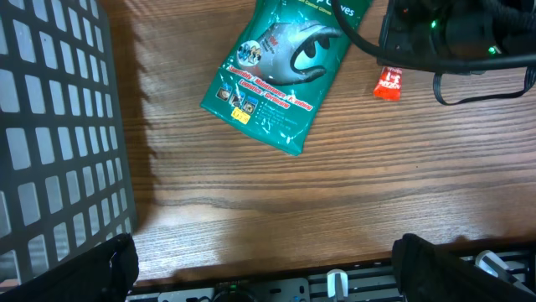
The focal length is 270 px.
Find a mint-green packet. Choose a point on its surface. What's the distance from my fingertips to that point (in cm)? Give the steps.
Where the fingertips would meet: pixel (265, 248), depth ≈ 9.5 cm
Mint-green packet: pixel (269, 88), depth ≈ 33.5 cm
Ahead = object depth − fingertip depth = 33.5 − 9.5 = 24.0 cm
Right of the fingertips ≈ 0.2 cm
Down from the fingertips ≈ -11.2 cm
Total distance = √(ahead² + right² + down²) = √(24.0² + 0.2² + (-11.2)²) = 26.5 cm
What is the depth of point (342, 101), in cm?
35.5
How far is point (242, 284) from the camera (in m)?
0.358
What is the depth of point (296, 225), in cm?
37.1
